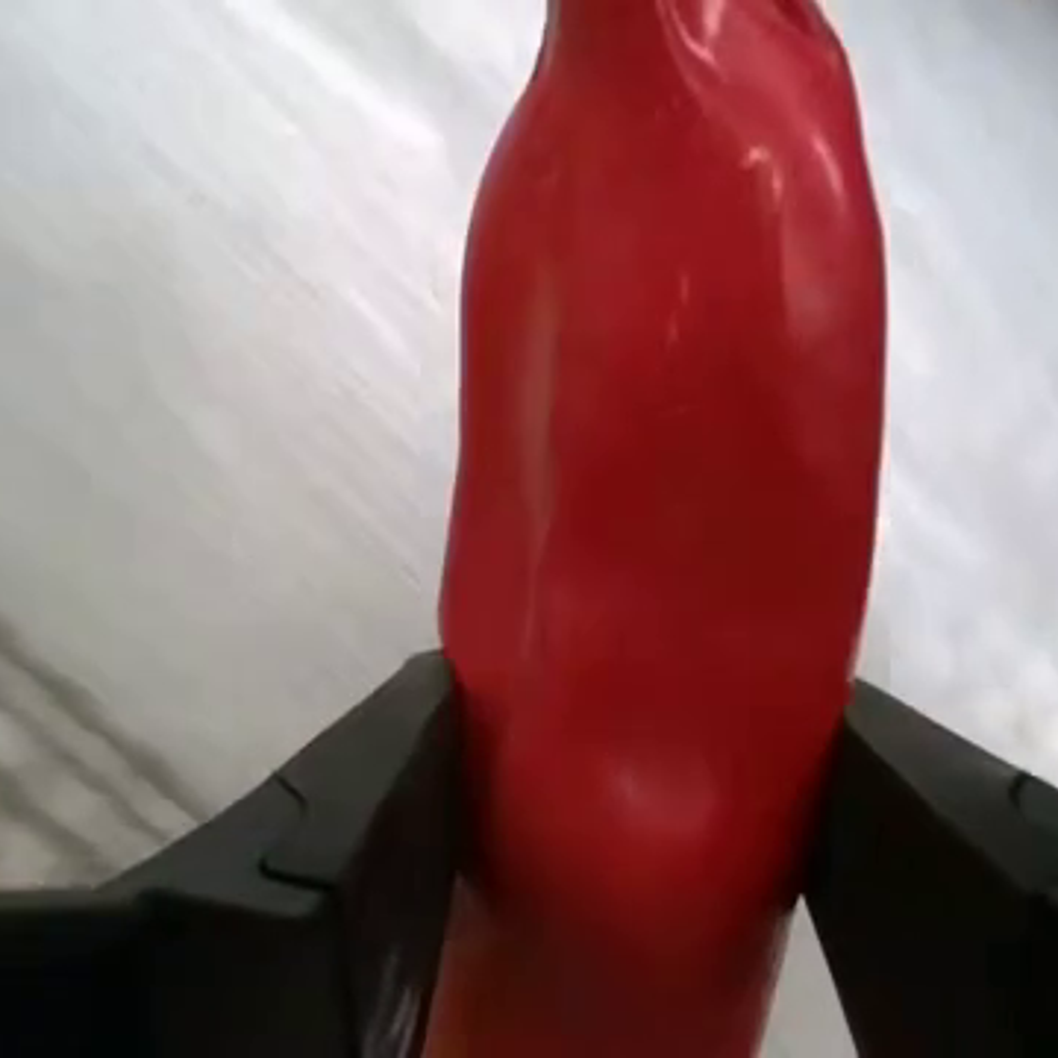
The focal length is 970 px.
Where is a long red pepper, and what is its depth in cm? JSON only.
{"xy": [662, 442], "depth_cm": 7.4}
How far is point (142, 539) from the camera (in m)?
0.225
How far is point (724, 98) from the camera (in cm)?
7.0
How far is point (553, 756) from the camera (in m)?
0.082
